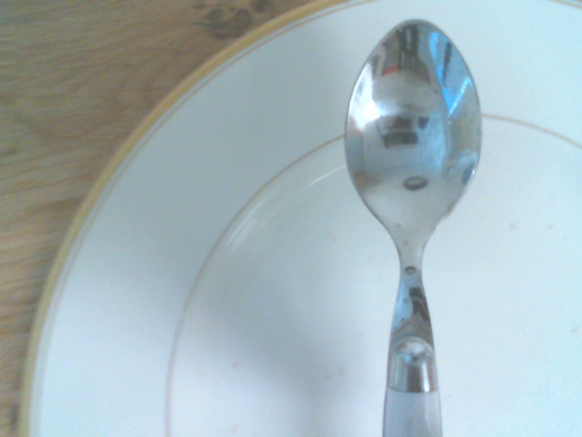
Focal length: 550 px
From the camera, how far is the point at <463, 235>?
0.197 m

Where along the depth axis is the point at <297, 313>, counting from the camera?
0.195 m

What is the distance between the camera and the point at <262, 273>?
0.197 m

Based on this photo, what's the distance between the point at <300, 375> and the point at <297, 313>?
0.021 m

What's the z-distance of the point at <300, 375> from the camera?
0.192 m

